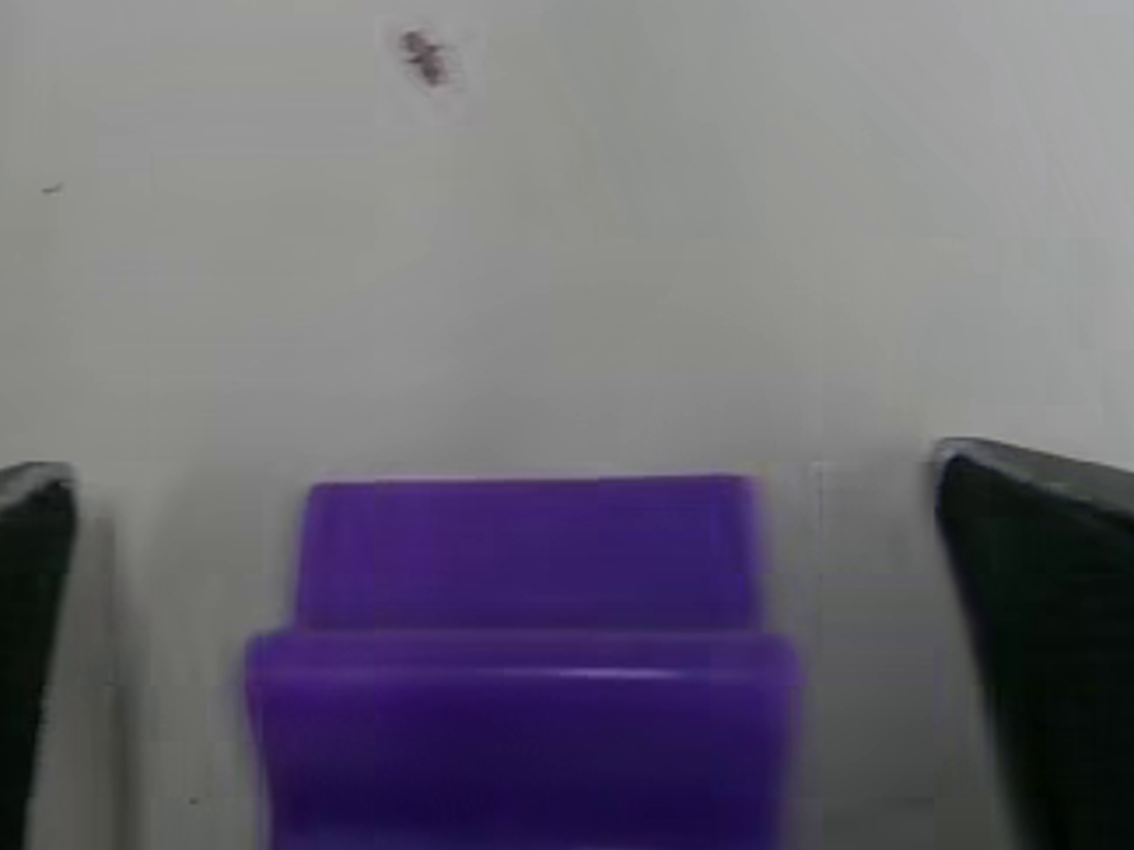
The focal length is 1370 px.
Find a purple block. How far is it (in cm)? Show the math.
Pixel: (526, 746)
Edges: (264, 764), (785, 764)
Size in the image = 785 - 264 = 521 px
Real size ≈ 3.1 cm
Distance from the camera = focal length × real size / size in the image = 1370 × 3.1 / 521 = 8.2 cm
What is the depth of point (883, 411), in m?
0.104
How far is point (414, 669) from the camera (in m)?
0.080
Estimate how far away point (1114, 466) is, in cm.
9.1
